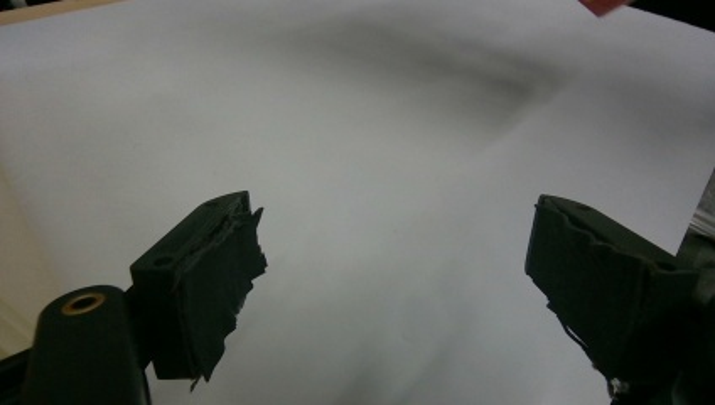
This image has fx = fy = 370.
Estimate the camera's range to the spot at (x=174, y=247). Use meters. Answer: 0.072 meters, roughly.
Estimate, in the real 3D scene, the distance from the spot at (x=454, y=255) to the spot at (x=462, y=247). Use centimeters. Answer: Best guess: 0.8 centimeters.
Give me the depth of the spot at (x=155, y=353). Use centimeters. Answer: Around 6.8 centimeters.
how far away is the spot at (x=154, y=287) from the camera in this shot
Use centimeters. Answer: 6.5 centimeters.
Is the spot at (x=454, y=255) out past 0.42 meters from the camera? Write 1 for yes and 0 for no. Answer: 0
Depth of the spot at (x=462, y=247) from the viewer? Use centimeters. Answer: 19.0 centimeters or so.
